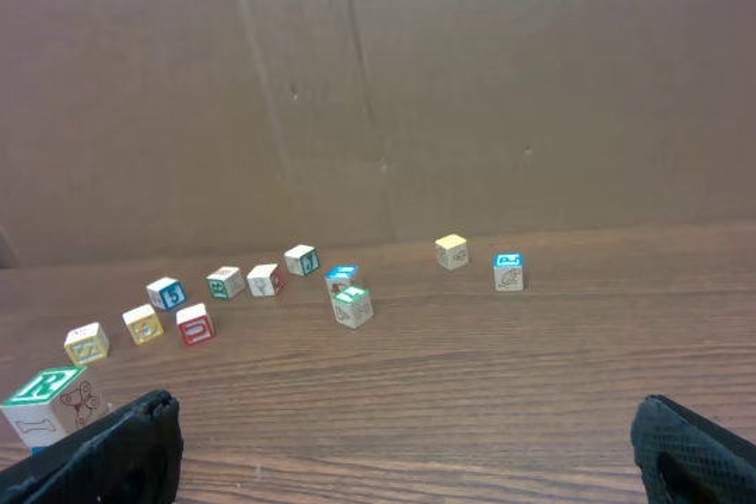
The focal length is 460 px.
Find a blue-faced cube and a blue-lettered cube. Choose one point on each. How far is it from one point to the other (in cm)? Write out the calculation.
Blue-faced cube: pixel (507, 261), depth ≈ 49.1 cm
Blue-lettered cube: pixel (342, 277), depth ≈ 51.4 cm
Gap across the image ≈ 18.3 cm
Depth gap = 51.4 - 49.1 = 2.3 cm
Distance = √(gap across the image² + depth gap²) = √(18.3² + 2.3²) = 18.4 cm
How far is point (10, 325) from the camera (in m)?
0.610
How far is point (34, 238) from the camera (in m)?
0.841
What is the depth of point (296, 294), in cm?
56.1
